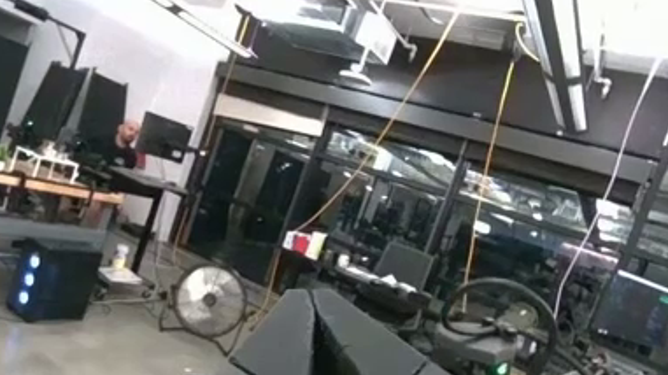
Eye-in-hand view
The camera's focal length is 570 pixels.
1. Estimate the distance between the camera and the point at (220, 162). Round it.
19 feet.
2. does the point at (191, 48) sit further than 30 feet away from the lens
Yes or no?
No.
3. The point at (546, 246) or the point at (248, 70), farther from camera?
The point at (248, 70).
4. If I drew a straight line from the point at (546, 246) to the point at (530, 142), how long would it be? Round it.
3 feet.
5. Depth estimate for the point at (78, 0), please. Round it.
16 feet.
6. Estimate the real-world distance between the point at (248, 70) and the point at (191, 48). Round it.
2 feet.
7. distance camera the point at (530, 142)
Round it.
16 feet.
